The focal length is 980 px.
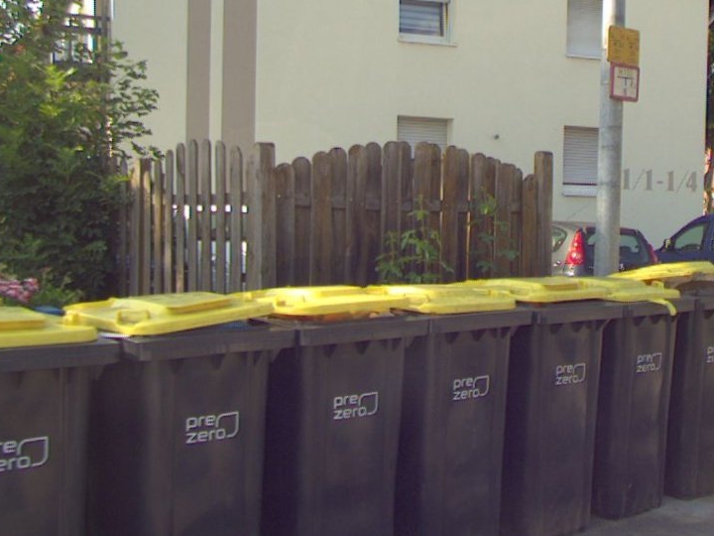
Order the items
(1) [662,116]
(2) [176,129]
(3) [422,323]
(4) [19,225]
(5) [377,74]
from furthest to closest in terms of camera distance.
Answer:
(1) [662,116] > (5) [377,74] > (2) [176,129] > (4) [19,225] > (3) [422,323]

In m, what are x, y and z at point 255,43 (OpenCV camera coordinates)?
(-1.77, -3.80, 17.21)

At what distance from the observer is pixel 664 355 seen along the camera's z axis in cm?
468

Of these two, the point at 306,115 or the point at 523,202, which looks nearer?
the point at 523,202

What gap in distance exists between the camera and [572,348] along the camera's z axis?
423 centimetres

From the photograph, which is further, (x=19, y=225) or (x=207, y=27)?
(x=207, y=27)

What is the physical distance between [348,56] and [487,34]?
287 centimetres

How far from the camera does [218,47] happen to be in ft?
55.7

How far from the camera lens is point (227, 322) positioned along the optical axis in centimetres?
317

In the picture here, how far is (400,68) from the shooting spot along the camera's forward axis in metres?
18.2

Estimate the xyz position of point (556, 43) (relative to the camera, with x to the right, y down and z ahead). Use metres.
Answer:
(3.95, -4.29, 19.26)

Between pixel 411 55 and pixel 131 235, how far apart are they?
12146mm

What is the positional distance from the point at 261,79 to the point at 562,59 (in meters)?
6.18

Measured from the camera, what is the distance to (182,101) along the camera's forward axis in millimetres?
16826

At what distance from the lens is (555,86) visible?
1927 cm

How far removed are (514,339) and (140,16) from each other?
13.9 meters

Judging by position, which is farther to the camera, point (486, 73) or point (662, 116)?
point (662, 116)

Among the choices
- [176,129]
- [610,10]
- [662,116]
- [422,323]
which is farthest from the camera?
[662,116]

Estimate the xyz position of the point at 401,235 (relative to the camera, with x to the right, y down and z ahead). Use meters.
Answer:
(0.24, -0.17, 5.39)

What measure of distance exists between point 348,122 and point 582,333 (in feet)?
45.8

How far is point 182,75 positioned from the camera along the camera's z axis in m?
16.8

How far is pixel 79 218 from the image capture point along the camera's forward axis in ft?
22.5

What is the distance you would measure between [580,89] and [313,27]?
5.63 m
